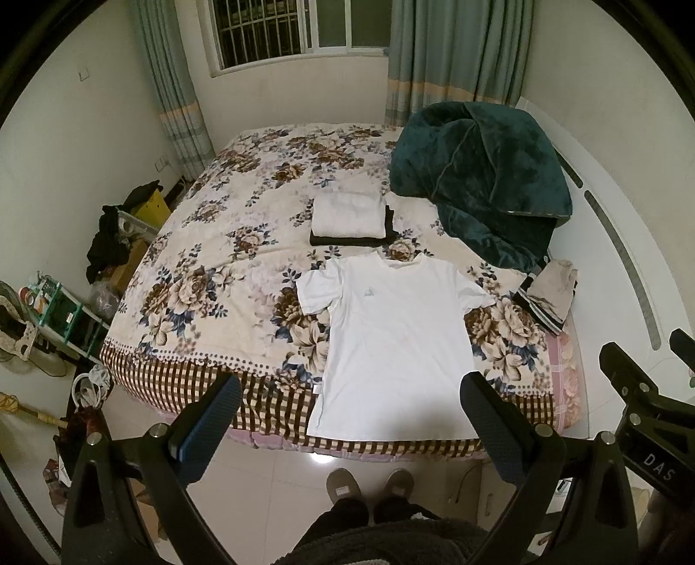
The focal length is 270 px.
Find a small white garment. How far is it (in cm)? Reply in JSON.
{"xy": [341, 214], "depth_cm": 90.3}
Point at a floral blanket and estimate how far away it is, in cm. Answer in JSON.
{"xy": [211, 300], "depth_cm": 83.2}
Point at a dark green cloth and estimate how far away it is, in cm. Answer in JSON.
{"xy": [483, 161], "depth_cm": 95.1}
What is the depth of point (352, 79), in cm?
139.8
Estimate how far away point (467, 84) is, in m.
1.211
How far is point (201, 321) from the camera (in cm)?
79.2
